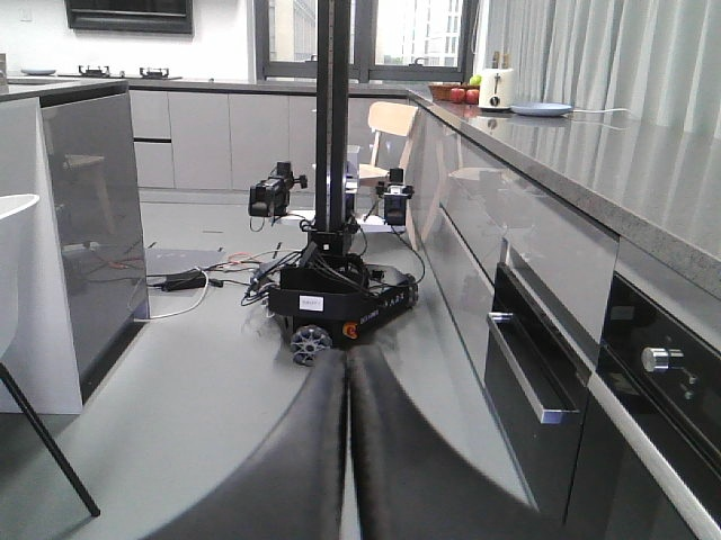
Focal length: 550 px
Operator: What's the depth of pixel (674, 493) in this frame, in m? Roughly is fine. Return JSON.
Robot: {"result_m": 0.65}
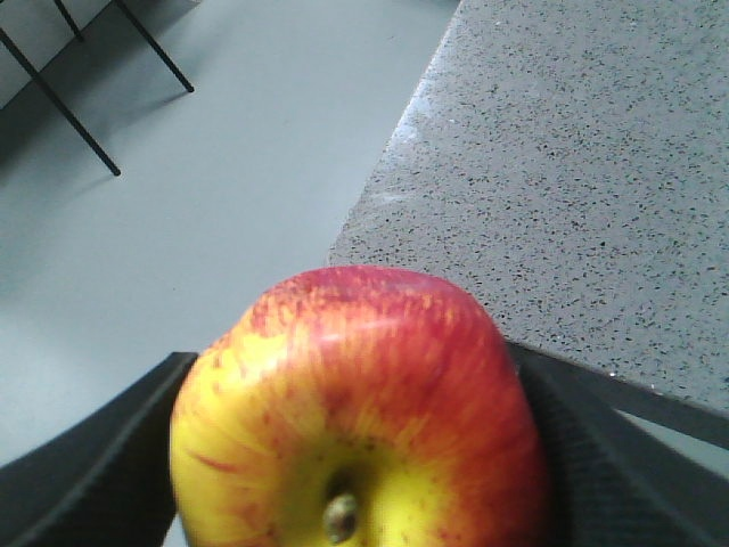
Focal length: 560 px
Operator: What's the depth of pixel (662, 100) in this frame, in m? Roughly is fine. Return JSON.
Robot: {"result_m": 0.38}
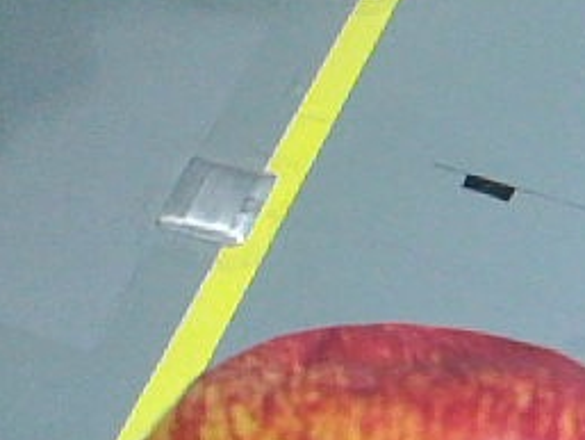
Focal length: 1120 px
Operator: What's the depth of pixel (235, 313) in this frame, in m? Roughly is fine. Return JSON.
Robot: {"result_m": 1.34}
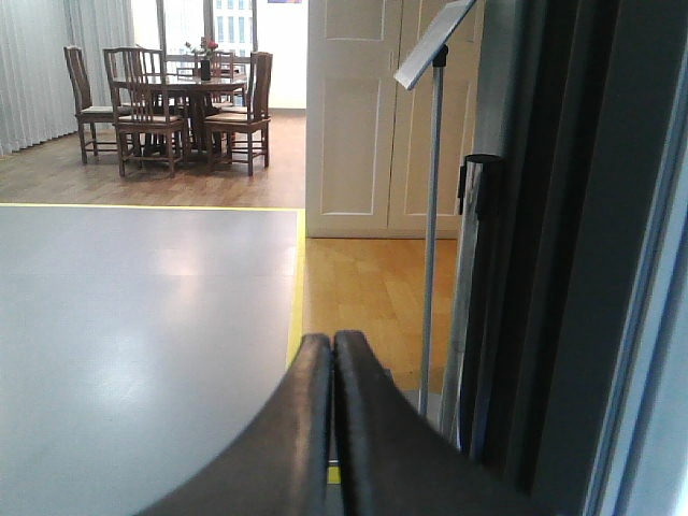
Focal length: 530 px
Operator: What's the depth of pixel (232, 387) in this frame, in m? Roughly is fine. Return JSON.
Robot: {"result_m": 1.75}
